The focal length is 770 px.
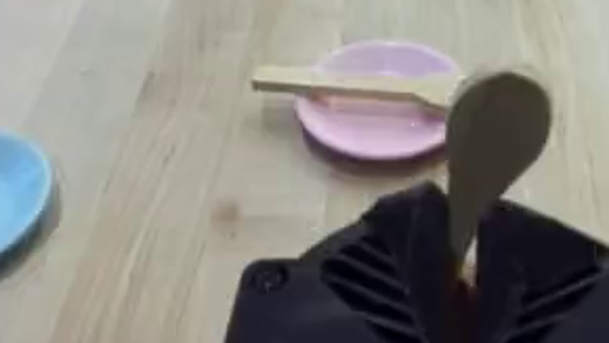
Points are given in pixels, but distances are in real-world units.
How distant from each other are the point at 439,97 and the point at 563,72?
0.242 feet

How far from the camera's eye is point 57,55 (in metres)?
0.405

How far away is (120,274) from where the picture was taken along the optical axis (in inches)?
12.10

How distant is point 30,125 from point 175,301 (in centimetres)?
12.6

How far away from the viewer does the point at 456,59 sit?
0.376 metres

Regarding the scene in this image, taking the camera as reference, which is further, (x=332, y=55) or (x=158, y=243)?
(x=332, y=55)

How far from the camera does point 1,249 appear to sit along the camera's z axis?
0.308 metres

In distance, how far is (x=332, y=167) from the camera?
33.4cm

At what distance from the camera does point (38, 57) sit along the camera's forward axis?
40.5cm

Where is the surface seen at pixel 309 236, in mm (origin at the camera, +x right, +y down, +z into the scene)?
(3, 26, 310)

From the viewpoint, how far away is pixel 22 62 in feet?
1.326

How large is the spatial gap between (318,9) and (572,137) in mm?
157

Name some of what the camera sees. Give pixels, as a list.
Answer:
- spoon (496, 142)

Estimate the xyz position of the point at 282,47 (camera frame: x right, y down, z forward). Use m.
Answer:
(-0.010, -0.063, 0.396)

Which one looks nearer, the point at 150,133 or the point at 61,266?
the point at 61,266

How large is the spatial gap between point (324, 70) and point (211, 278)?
11.8 centimetres

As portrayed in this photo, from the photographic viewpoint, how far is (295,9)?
1.366ft

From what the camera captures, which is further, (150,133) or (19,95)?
(19,95)
